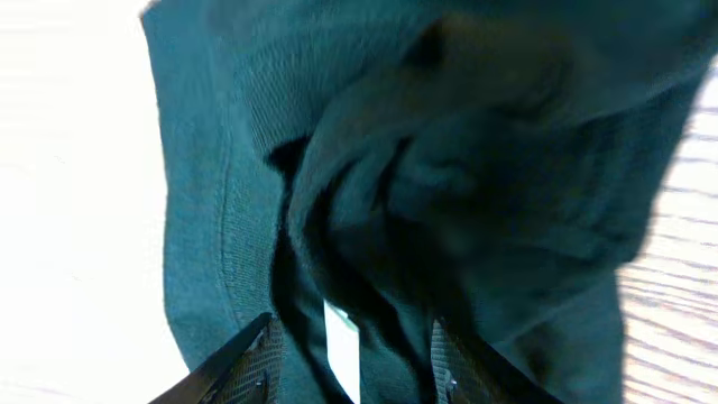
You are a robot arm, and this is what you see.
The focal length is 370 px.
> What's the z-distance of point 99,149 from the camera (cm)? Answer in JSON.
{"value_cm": 18.7}
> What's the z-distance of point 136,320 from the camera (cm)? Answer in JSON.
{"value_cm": 21.9}
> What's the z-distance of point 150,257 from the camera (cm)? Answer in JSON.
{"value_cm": 20.0}
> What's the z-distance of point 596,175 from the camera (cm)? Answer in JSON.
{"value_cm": 13.6}
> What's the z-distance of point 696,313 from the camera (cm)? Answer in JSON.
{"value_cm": 13.9}
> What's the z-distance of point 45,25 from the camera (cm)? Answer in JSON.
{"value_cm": 17.3}
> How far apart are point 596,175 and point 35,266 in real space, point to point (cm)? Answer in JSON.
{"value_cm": 31.0}
